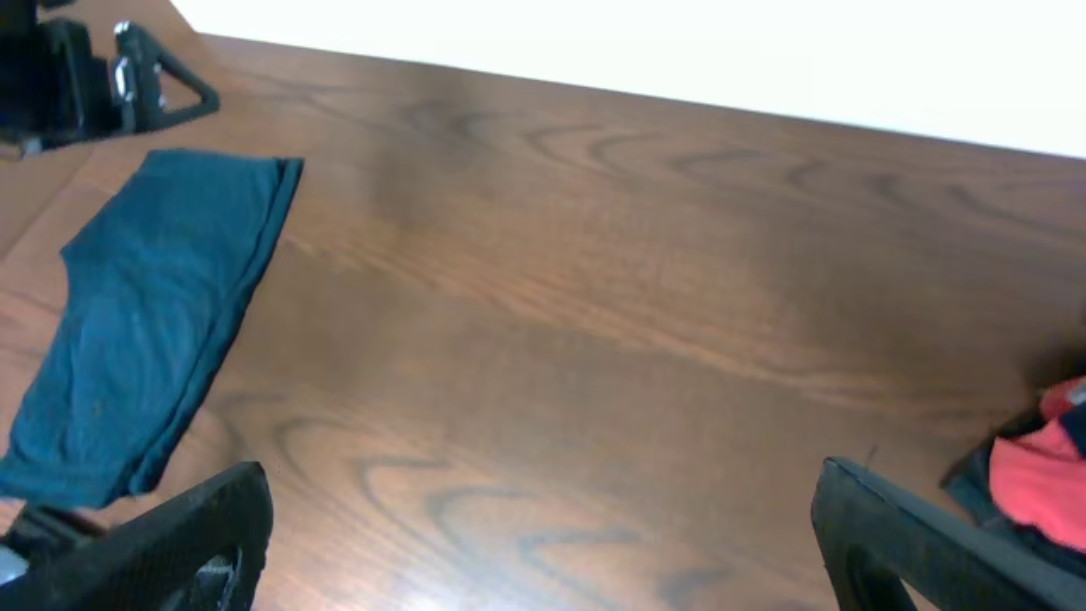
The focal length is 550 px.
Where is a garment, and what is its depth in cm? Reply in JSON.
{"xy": [153, 323], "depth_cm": 71.1}
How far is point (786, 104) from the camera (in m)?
0.67
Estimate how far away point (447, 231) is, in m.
0.70
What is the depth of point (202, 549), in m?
0.08
